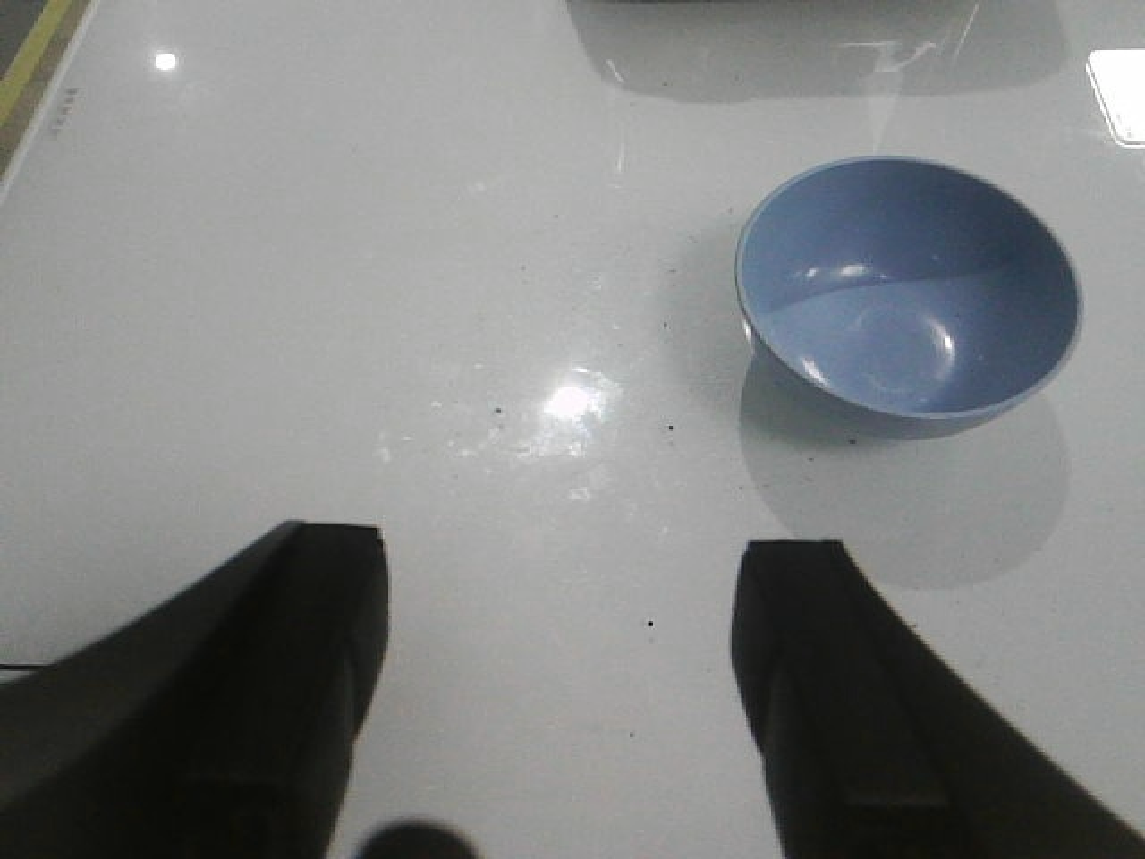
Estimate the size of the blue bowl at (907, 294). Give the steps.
Actual span: about 13.1 cm
Opposite edges: (763, 204), (1044, 383)
Apparent span = sqrt((1044 - 763)^2 + (383 - 204)^2) = 333 px
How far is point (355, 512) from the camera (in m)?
0.37
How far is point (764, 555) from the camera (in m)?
0.11
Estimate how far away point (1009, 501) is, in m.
0.36
